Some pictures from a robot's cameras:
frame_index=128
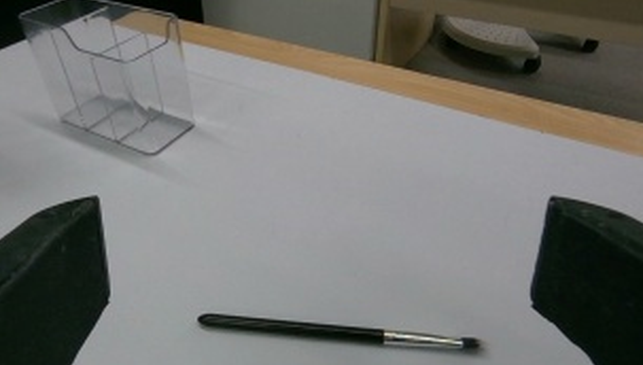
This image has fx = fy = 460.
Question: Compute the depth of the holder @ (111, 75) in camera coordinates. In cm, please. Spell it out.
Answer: thirty-three centimetres

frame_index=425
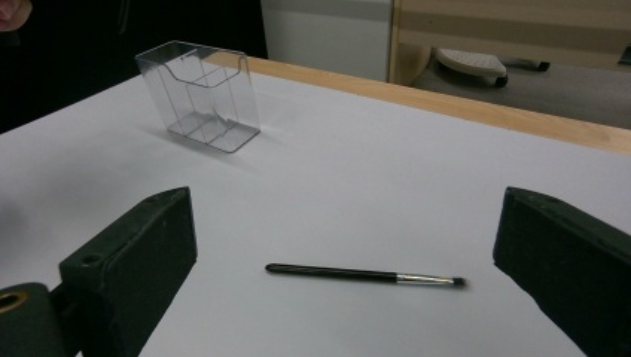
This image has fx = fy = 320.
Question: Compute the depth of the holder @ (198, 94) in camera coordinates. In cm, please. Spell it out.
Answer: thirty-four centimetres

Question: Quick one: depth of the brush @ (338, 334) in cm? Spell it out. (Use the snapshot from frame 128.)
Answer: twenty-five centimetres

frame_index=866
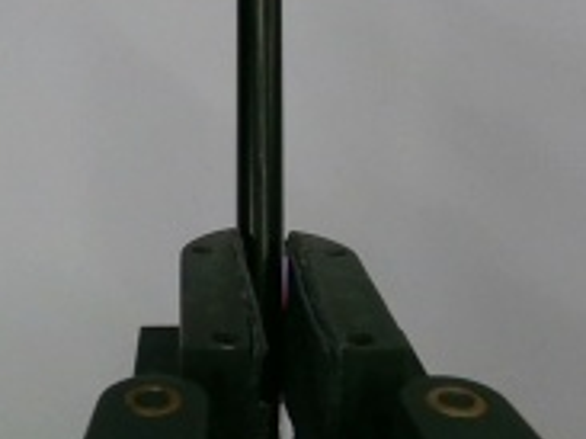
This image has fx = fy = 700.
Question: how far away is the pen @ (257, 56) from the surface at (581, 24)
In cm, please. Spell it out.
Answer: fifteen centimetres

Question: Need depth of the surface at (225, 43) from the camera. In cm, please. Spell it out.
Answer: twenty centimetres

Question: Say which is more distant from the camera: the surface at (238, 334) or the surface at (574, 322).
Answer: the surface at (574, 322)

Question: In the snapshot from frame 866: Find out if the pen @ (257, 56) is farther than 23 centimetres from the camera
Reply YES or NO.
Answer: NO

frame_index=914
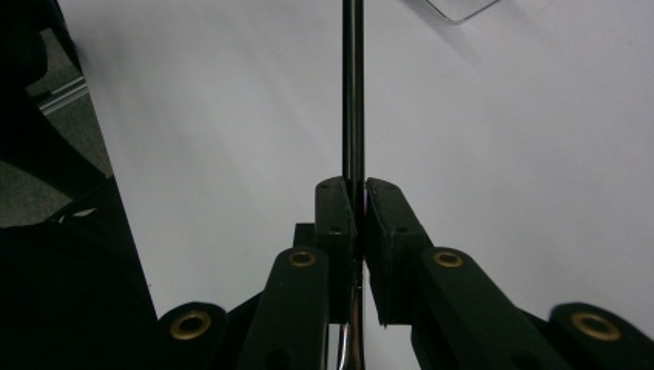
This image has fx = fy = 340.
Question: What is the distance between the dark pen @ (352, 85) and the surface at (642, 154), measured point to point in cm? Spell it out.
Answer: twenty-three centimetres

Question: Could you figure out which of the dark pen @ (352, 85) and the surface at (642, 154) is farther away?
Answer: the surface at (642, 154)

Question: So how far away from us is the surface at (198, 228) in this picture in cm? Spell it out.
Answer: twenty-four centimetres

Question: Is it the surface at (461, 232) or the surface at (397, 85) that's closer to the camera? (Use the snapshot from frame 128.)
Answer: the surface at (461, 232)

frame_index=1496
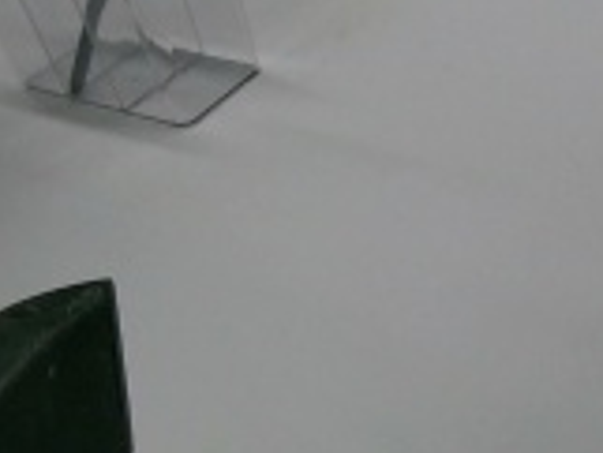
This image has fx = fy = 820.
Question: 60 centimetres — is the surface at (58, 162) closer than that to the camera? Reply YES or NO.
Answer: YES

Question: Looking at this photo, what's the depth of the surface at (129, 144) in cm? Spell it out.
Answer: thirty-nine centimetres

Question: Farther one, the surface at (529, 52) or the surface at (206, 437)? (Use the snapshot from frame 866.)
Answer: the surface at (529, 52)

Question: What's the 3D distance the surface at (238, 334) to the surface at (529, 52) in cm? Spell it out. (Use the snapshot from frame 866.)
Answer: sixteen centimetres

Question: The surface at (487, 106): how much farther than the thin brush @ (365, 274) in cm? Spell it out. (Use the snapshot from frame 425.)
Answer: twenty-one centimetres

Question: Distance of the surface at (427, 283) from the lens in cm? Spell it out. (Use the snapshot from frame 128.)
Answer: twenty-eight centimetres

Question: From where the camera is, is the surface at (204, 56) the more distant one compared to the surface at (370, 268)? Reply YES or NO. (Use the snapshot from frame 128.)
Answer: YES

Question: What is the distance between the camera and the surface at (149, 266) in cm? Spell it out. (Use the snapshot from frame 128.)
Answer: twenty-eight centimetres

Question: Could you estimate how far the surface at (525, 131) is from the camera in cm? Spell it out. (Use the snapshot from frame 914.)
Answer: twenty-three centimetres

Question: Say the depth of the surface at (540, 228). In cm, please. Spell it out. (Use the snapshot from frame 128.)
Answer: thirty-two centimetres

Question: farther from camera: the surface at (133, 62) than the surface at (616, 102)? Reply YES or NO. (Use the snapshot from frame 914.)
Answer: YES

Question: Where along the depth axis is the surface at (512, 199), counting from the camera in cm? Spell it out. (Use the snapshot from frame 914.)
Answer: twenty-two centimetres

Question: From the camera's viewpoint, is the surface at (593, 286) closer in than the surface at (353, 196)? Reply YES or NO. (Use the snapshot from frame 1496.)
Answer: YES

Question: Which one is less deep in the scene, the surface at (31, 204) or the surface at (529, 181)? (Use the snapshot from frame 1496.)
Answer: the surface at (529, 181)

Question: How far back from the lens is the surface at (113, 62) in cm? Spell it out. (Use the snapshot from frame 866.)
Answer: twenty centimetres

